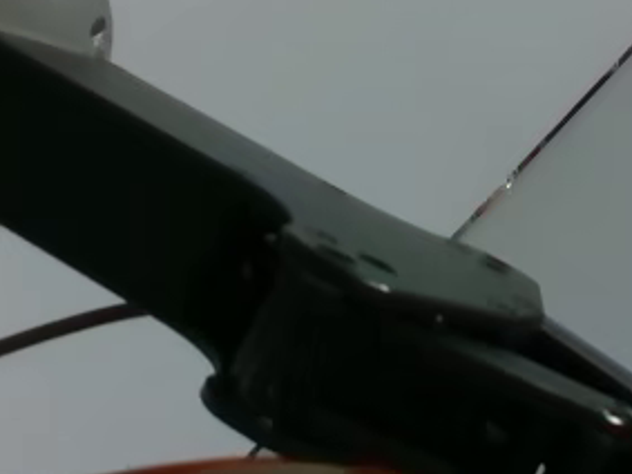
How far off is point (445, 103) from whoever took this picture? Reply in plain English. Seen from the camera, point (445, 103) lies at a depth of 0.789 m.
How far off is point (90, 92) from whoever took this picture? Reply in plain English. Seen from the camera, point (90, 92) lies at a depth of 0.198 m.
How far off is point (353, 43) from whoever took this picture? Reply in plain English. Seen from the camera, point (353, 43) lies at a depth of 0.754 m.
